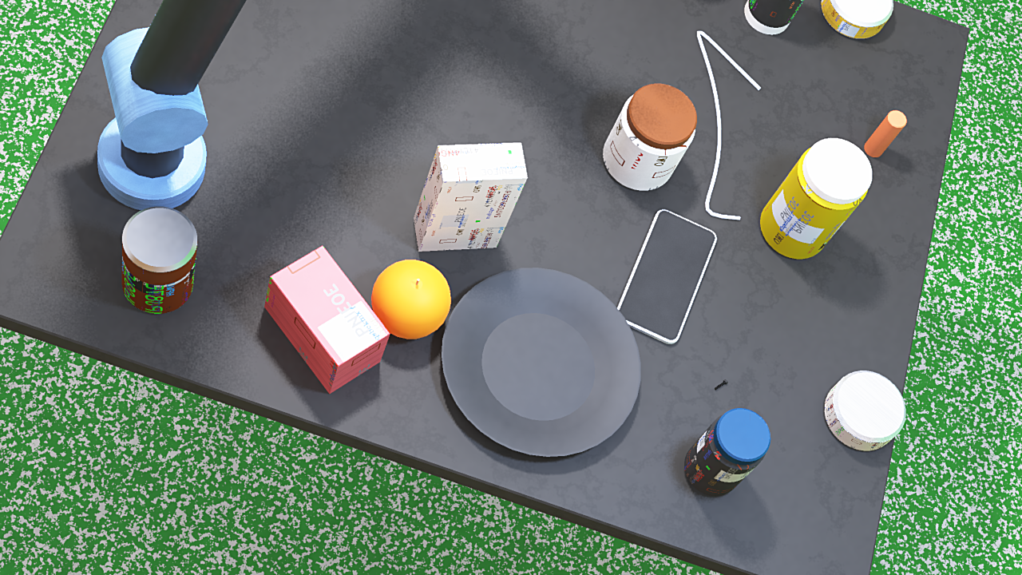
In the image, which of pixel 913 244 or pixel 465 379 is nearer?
pixel 465 379

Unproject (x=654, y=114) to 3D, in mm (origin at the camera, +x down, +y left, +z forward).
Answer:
(-192, -159, 1902)

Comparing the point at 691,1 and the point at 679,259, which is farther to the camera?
the point at 691,1

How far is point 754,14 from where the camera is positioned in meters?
2.104

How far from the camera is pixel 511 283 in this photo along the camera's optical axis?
187.9 centimetres

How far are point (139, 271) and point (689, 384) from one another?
60.8 centimetres

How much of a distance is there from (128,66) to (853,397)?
2.786ft

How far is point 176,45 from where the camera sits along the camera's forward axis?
1.618 meters

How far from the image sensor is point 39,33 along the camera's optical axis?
279.9 centimetres

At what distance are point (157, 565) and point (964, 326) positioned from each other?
1403 millimetres

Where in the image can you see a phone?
(667,276)

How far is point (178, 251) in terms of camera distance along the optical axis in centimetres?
171.2

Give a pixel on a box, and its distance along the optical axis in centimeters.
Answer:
[469,196], 178.6 centimeters

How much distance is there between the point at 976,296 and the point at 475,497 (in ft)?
3.192

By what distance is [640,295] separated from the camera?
1.916 meters

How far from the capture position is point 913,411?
2837mm

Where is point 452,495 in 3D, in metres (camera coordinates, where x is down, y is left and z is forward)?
(0.317, 0.089, 2.608)

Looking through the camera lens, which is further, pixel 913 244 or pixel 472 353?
pixel 913 244

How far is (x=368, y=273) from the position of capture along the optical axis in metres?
1.868
